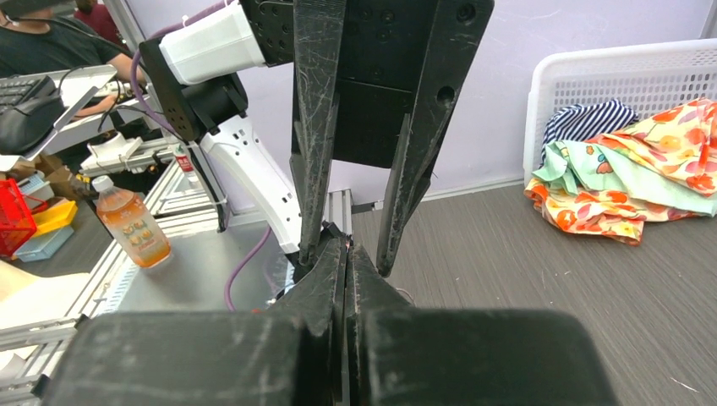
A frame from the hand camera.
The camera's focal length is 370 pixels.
(1) Which of point (513, 81) and point (623, 266) is the camera farther from? Answer in a sentence.
Solution: Comparing point (513, 81) with point (623, 266), the object at greater depth is point (513, 81).
(2) What distance is point (95, 222) from the camera at? (in cm) Roughly is fine. Answer in a sentence.
Solution: The distance between the lens and point (95, 222) is 257 centimeters.
(3) For this photo, is point (646, 55) or point (160, 282) closer to the camera? Answer in a sentence.
Solution: Measured from the camera, the closer of point (646, 55) and point (160, 282) is point (646, 55).
(4) Find the distance between point (122, 300) and the camera. (in cm) Roughly is fine. Answer in a sentence.
Solution: From the lens, point (122, 300) is about 71 centimeters away.
(5) distance camera point (227, 230)
(in cm) Roughly is fine. Answer in a sentence.
Solution: Seen from the camera, point (227, 230) lies at a depth of 82 centimeters.
(6) Checking: how far is point (160, 282) from point (513, 81)? (in cm) Roughly is fine. Answer in a sentence.
Solution: The 3D distance between point (160, 282) and point (513, 81) comes to 81 centimeters.
(7) Calculate the distance from point (646, 55) to point (122, 300). (in cm) Roughly is fine. Answer in a sentence.
Solution: The straight-line distance between point (646, 55) and point (122, 300) is 102 centimeters.
